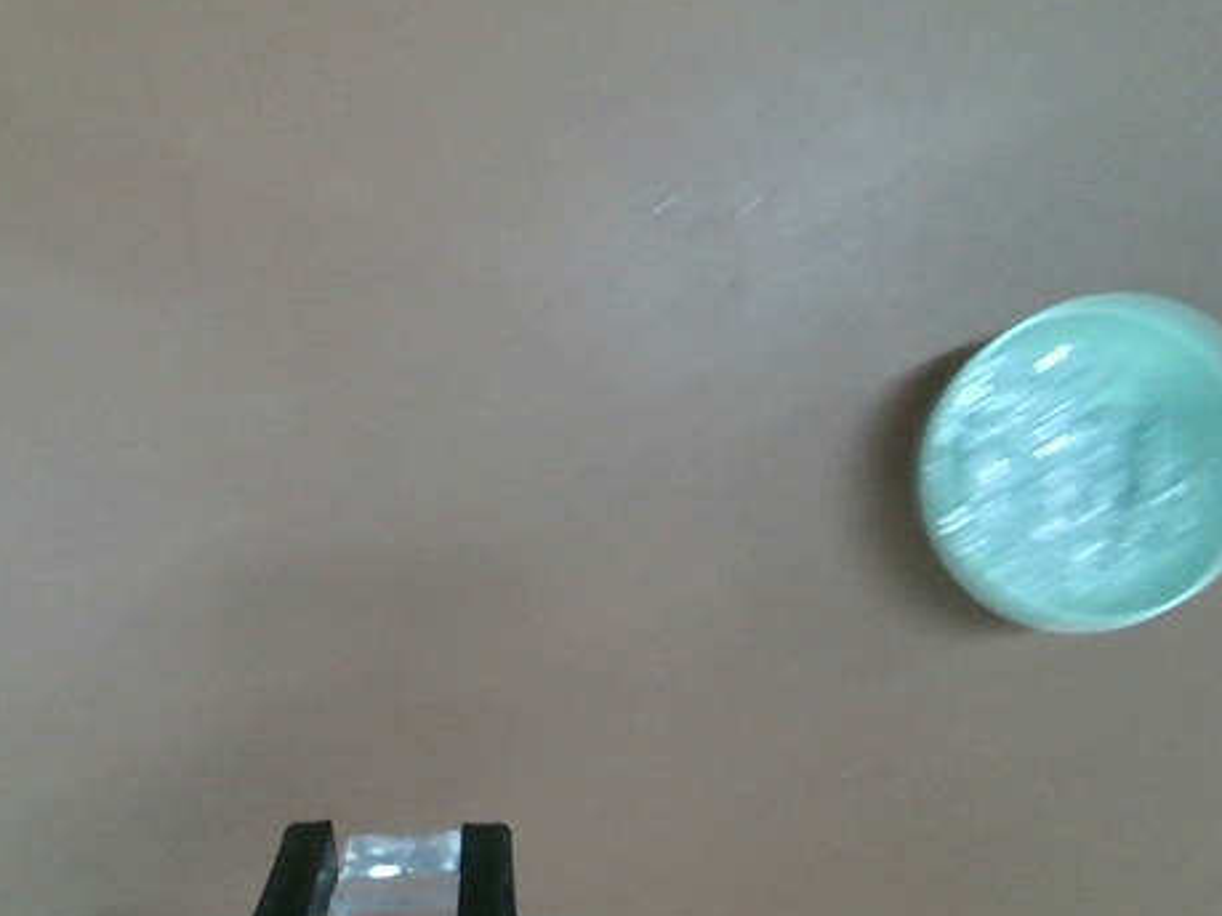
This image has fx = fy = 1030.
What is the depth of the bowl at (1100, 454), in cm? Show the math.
True span: about 13.2 cm
Edges: (1011, 331), (1189, 597)
Span in pixels = sqrt((1189 - 1011)^2 + (597 - 331)^2) = 320 px
Distance from the camera = focal length * true span / span in pixels = 1030 * 13.2 / 320 = 42.5 cm
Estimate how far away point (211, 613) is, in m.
0.498
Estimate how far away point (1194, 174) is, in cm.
46.1
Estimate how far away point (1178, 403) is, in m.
0.439
